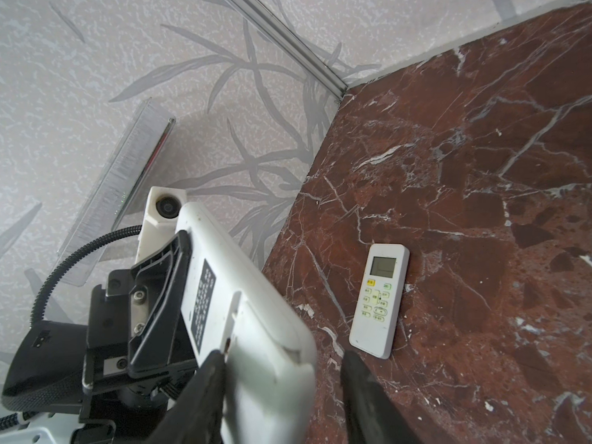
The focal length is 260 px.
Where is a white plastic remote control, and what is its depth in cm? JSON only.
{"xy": [374, 322], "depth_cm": 32.8}
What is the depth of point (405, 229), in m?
0.366
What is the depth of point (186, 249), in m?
0.139
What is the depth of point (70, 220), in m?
0.556
